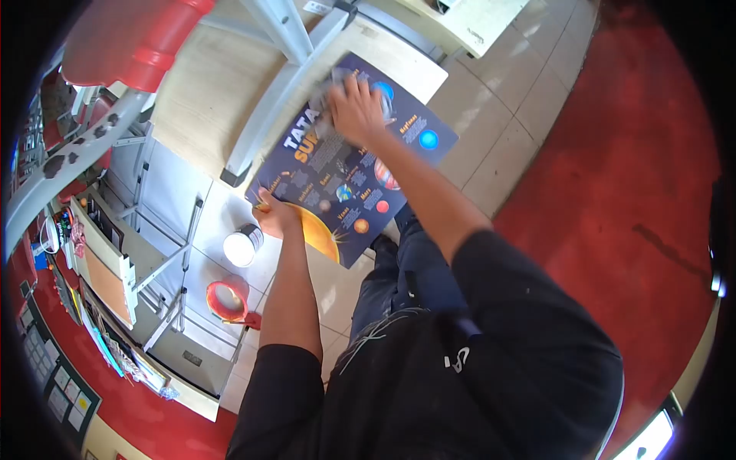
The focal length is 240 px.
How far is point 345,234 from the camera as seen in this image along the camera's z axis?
534 millimetres

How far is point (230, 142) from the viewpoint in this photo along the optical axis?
1.441 feet

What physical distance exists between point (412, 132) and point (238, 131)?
0.387m

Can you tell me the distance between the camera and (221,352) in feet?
4.790

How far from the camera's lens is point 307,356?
0.279 meters

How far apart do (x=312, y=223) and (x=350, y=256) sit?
4.55 inches

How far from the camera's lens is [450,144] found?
0.463 m

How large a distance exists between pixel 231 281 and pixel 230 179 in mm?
1039

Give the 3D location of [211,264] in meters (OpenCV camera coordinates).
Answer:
(-0.999, 0.184, 1.255)

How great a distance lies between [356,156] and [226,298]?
1253 mm

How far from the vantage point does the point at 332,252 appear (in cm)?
53.9

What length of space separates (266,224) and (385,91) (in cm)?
37.0

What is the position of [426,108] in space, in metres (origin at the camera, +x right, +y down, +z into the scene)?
(0.123, -0.266, 0.431)

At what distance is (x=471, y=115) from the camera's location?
2.454 metres

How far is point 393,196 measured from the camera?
1.650ft

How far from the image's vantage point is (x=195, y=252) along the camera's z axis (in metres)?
1.230

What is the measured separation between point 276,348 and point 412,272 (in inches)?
16.52

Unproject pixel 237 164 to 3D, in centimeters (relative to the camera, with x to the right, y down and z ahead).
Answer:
(-26.6, -14.6, 41.2)
